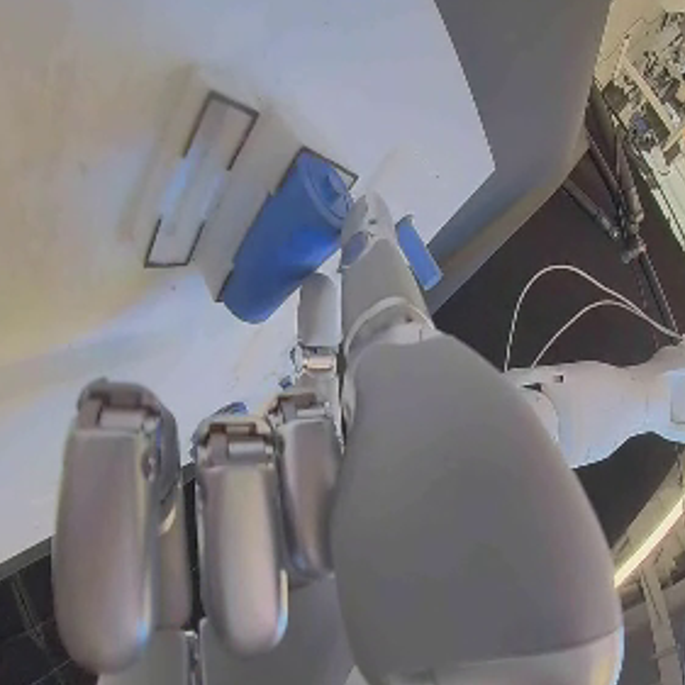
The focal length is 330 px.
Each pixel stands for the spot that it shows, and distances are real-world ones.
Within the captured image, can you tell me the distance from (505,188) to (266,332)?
0.314m

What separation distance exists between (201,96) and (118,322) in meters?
0.085

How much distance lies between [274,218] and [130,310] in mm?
71

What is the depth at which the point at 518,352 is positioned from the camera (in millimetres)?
644

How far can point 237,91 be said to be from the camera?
0.090 m

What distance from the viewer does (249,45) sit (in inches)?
3.19

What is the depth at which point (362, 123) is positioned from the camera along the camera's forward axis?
13.5cm

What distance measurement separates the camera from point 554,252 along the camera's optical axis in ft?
1.991

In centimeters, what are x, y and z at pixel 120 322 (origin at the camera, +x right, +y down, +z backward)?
(-9.7, -0.9, -12.6)

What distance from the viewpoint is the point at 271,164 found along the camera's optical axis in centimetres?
11.6

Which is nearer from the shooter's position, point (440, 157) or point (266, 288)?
point (266, 288)

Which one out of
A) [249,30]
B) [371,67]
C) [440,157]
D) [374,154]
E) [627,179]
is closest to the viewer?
[249,30]

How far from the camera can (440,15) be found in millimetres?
109

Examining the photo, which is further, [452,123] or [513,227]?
[513,227]

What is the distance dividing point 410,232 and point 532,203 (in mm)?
434

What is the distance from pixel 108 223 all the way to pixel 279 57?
0.069 meters

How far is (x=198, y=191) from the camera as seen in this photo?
0.105 metres

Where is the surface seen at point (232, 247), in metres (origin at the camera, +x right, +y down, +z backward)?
(-0.045, -0.031, -0.129)

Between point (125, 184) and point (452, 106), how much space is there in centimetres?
16.3

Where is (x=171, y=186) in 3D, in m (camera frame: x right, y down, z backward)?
(-0.056, -0.042, -0.097)

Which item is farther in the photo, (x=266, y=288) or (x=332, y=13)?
(x=266, y=288)

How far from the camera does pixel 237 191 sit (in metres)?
0.114

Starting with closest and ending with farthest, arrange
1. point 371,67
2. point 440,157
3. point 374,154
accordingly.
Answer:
point 371,67 < point 374,154 < point 440,157
